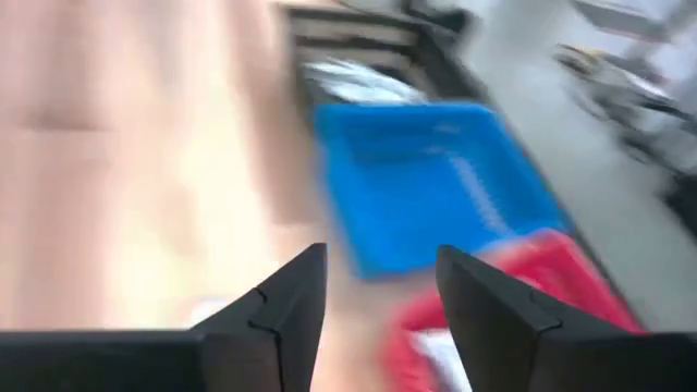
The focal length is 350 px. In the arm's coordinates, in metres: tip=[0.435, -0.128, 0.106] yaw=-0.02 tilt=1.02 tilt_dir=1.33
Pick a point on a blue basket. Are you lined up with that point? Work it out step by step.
Blue basket: at (419, 180)
Going straight down, the gripper lands at: (299, 344)
Gap right in the image ≈ 0.090 m
Gap up in the image ≈ 0.138 m
Image right, in the arm's axes = (cos(yaw), sin(yaw)) = (cos(-0.02), sin(-0.02)) = (1.000, -0.020)
Image up, in the arm's axes = (-sin(yaw), cos(yaw)) = (0.020, 1.000)
Move = gap right × image right + gap up × image up = 0.090 × (1.000, -0.020) + 0.138 × (0.020, 1.000) = (0.093, 0.136) m
Target = tip + move = (0.435, -0.128) + (0.093, 0.136) = (0.528, 0.008) m
Length of the move = √(0.093² + 0.136²) = 0.165 m
Lined up (within 0.02 m)? 0.165 ≥ 0.02, so no
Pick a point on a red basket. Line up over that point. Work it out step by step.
Red basket: at (563, 274)
Going straight down, the gripper lands at: (299, 344)
Gap right in the image ≈ 0.171 m
Gap up in the image ≈ 0.048 m
Image right, in the arm's axes = (cos(yaw), sin(yaw)) = (cos(-0.02), sin(-0.02)) = (1.000, -0.020)
Image up, in the arm's axes = (-sin(yaw), cos(yaw)) = (0.020, 1.000)
Move = gap right × image right + gap up × image up = 0.171 × (1.000, -0.020) + 0.048 × (0.020, 1.000) = (0.172, 0.045) m
Target = tip + move = (0.435, -0.128) + (0.172, 0.045) = (0.607, -0.083) m
Length of the move = √(0.172² + 0.045²) = 0.178 m
Lined up to begin with (within 0.02 m)? 0.178 ≥ 0.02, so no
